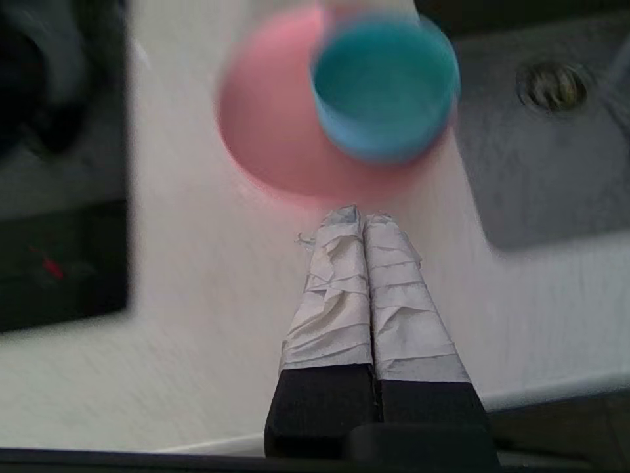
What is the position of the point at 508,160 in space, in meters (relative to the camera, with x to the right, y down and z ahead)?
(0.174, -0.068, 0.376)

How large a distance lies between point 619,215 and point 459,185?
130mm

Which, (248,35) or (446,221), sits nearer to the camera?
(446,221)

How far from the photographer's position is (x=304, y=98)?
421mm

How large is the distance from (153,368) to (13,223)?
205 millimetres

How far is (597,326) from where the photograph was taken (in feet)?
1.042

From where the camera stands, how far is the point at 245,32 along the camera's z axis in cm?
47.2

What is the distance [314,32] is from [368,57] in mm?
86

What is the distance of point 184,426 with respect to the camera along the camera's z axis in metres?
0.326

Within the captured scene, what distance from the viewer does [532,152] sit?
37.7 cm

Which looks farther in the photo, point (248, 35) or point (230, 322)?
point (248, 35)

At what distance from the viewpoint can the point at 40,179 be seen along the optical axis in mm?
419

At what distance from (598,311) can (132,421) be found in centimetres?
37.3

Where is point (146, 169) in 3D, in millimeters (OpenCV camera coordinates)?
(-163, -65, 415)

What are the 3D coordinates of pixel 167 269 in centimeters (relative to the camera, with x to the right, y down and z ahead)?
(-12.8, 2.9, 37.3)

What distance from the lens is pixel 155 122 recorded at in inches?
17.22

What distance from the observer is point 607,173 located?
36.1cm

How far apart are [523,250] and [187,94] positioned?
35.9cm

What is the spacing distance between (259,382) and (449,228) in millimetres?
201

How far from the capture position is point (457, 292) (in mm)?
338
